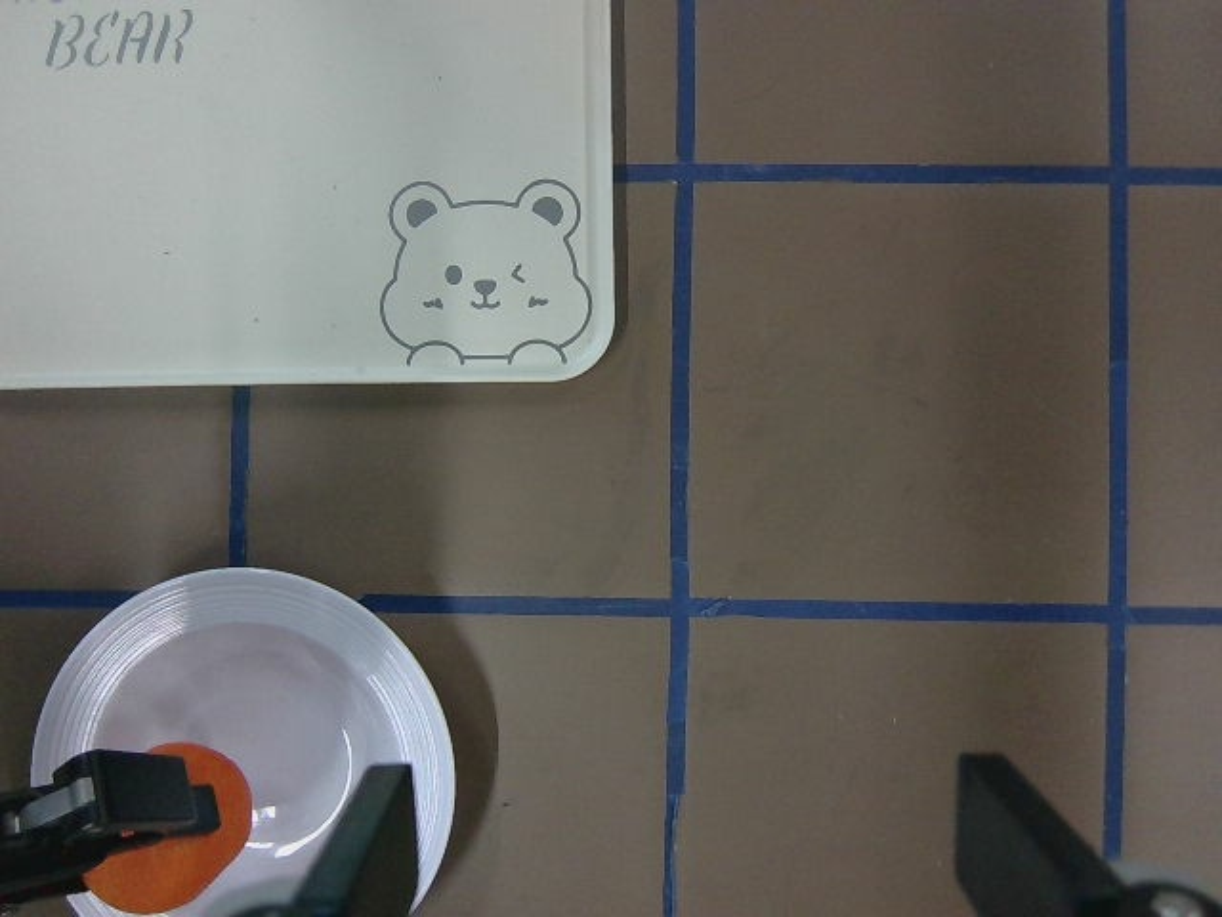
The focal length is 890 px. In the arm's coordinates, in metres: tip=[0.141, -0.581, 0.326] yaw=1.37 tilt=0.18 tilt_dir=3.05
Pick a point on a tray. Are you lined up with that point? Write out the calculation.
Tray: at (270, 190)
Going straight down, the gripper lands at: (652, 605)
Gap right in the picture ≈ -0.207 m
Gap up in the picture ≈ 0.233 m
Picture right, in the arm's axes = (cos(yaw), sin(yaw)) = (cos(1.37), sin(1.37)) = (0.199, 0.980)
Picture up, in the arm's axes = (-sin(yaw), cos(yaw)) = (-0.980, 0.199)
Move = gap right × picture right + gap up × picture up = -0.207 × (0.199, 0.980) + 0.233 × (-0.980, 0.199) = (-0.270, -0.156) m
New position = tip + move = (0.141, -0.581) + (-0.270, -0.156) = (-0.129, -0.737) m
Distance to move = √((-0.270)² + (-0.156)²) = 0.312 m
Lined up (within 0.02 m)? 0.312 ≥ 0.02, so no
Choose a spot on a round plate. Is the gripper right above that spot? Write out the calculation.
Round plate: at (260, 667)
Going straight down, the gripper lands at: (652, 605)
Gap right in the picture ≈ -0.212 m
Gap up in the picture ≈ -0.029 m
Picture right, in the arm's axes = (cos(yaw), sin(yaw)) = (cos(1.37), sin(1.37)) = (0.199, 0.980)
Picture up, in the arm's axes = (-sin(yaw), cos(yaw)) = (-0.980, 0.199)
Move = gap right × picture right + gap up × picture up = -0.212 × (0.199, 0.980) + (-0.029) × (-0.980, 0.199) = (-0.014, -0.214) m
New position = tip + move = (0.141, -0.581) + (-0.014, -0.214) = (0.127, -0.795) m
Distance to move = √((-0.014)² + (-0.214)²) = 0.214 m
Lined up (within 0.02 m)? 0.214 ≥ 0.02, so no
